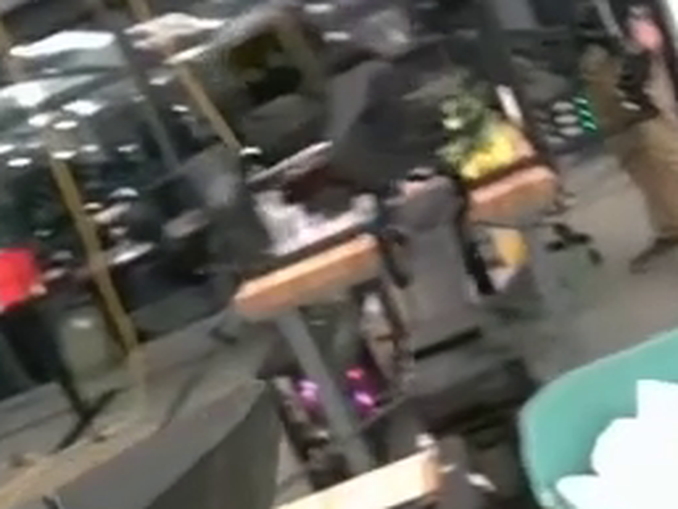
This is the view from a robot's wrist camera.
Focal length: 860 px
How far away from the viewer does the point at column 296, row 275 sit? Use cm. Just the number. 198.4
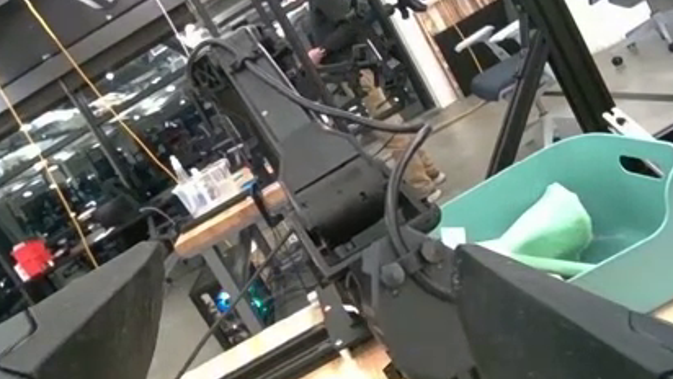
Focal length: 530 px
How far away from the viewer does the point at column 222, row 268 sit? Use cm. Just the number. 193.4
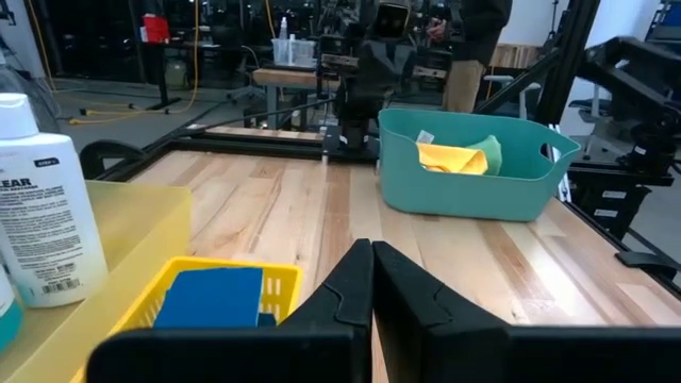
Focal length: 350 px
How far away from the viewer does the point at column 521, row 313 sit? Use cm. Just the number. 34.3
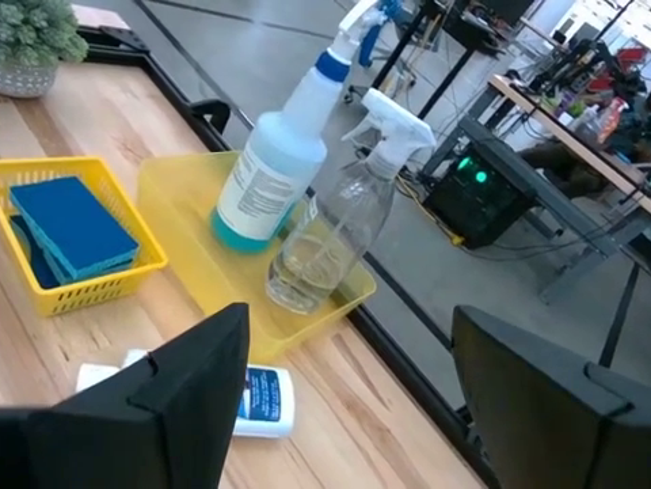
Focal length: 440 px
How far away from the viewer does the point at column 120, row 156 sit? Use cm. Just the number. 55.5
